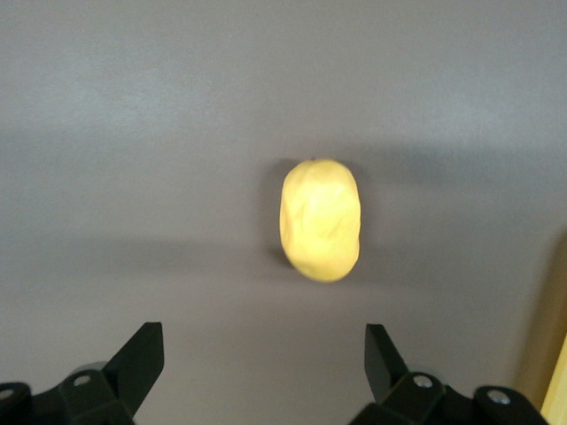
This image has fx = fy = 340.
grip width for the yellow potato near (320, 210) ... 2.1 in
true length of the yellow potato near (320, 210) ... 3.2 in
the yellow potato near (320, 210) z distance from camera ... 8.5 in
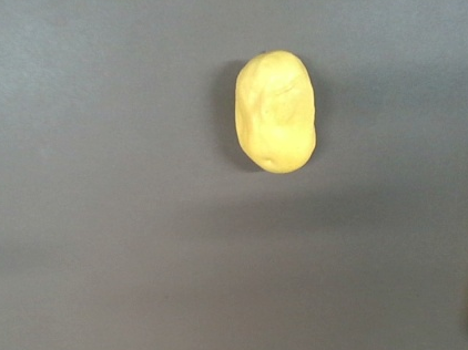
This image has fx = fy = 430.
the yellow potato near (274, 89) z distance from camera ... 11.6 in
